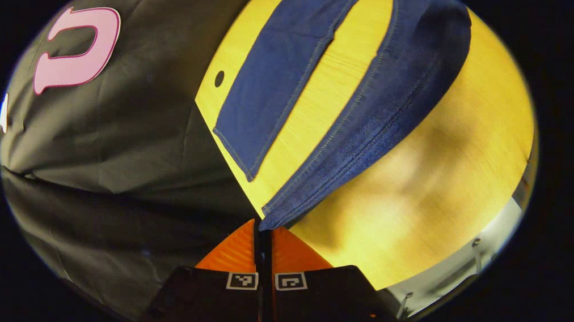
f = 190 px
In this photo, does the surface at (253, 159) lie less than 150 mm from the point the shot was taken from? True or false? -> False.
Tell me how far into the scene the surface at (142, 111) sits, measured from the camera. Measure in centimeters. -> 44.5 cm.
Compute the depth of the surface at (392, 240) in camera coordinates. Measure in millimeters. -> 159 mm.
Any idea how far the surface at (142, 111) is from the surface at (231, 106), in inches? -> 15.2 in.
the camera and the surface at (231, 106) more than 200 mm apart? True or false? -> True.
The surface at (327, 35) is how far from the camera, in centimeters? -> 19.1 cm.
